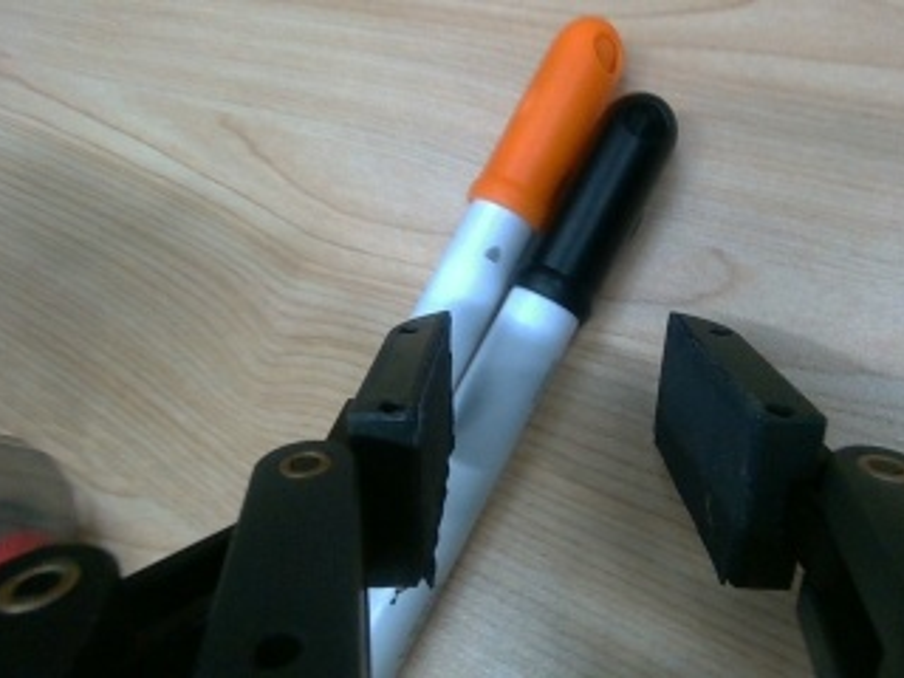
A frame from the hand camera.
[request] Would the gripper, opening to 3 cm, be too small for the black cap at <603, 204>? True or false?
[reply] false
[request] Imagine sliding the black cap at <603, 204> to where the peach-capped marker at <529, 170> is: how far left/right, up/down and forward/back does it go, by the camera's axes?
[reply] 1.4 cm to the left, then 0.7 cm up, then 0.4 cm forward
